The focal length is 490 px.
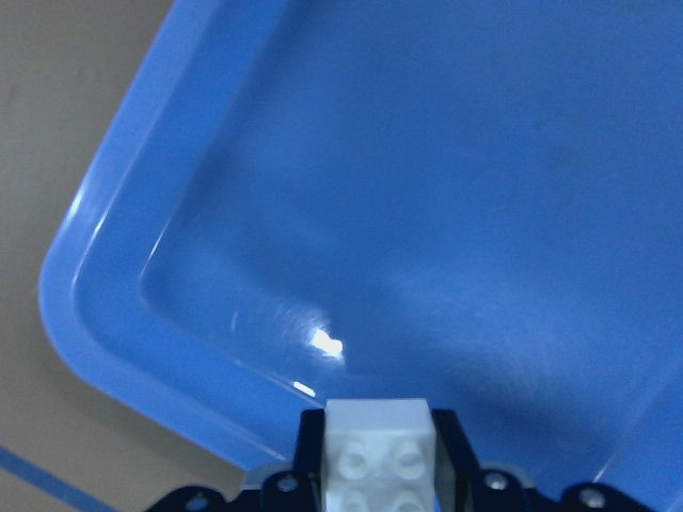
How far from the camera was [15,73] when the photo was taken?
7.81 inches

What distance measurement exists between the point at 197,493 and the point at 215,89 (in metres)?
0.146

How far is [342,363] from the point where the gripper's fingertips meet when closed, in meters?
0.055

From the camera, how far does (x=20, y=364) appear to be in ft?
0.722

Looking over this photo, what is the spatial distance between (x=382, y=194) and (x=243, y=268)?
0.065 meters

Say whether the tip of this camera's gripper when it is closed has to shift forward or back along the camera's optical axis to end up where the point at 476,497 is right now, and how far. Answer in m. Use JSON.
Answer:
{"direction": "back", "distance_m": 0.053}

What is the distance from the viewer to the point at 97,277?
19.1cm

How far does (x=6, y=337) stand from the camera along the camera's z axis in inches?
8.58

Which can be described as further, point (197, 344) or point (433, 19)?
point (197, 344)

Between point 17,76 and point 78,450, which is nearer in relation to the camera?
point 17,76

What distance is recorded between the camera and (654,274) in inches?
7.92

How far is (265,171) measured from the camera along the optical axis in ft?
0.655

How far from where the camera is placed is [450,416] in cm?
15.1

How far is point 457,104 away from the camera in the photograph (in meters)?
0.192

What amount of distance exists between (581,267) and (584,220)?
19 mm

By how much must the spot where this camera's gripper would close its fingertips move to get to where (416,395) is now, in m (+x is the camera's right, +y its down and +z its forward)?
(0.019, 0.002, 0.053)

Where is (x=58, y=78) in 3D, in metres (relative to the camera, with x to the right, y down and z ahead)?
(-0.115, -0.072, 0.198)

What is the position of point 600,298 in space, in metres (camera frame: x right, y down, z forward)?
(0.105, 0.016, 0.203)

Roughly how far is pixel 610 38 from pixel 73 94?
211 millimetres

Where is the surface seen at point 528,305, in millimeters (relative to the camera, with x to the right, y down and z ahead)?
(76, 20, 205)

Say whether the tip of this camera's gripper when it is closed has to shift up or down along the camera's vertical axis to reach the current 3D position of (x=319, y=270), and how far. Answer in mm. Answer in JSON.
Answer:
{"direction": "up", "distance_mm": 52}

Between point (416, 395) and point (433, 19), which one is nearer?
point (433, 19)

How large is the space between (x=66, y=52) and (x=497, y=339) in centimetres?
21.0

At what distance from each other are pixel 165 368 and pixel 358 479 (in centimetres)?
11.3

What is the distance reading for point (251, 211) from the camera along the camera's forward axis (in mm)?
202
